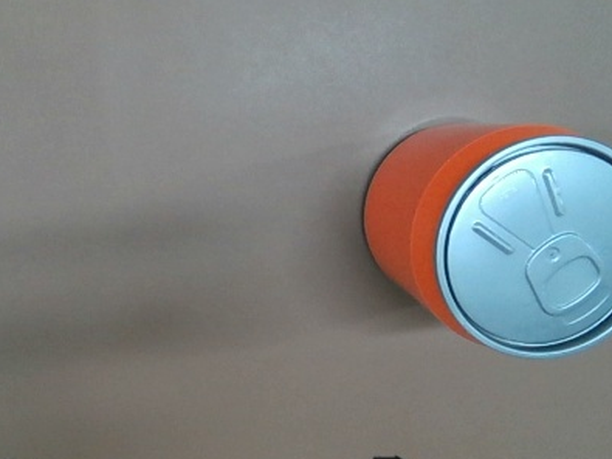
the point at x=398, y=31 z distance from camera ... 59.8 cm.
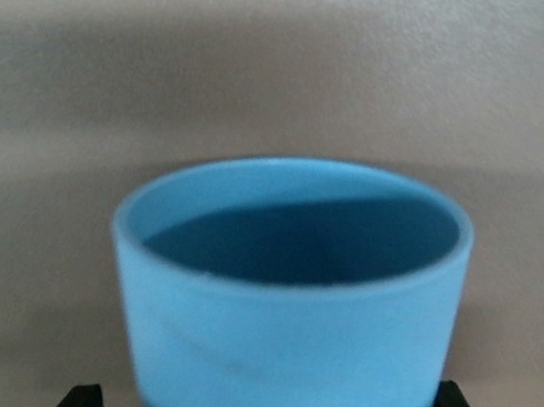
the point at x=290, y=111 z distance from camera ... 15.1 cm.
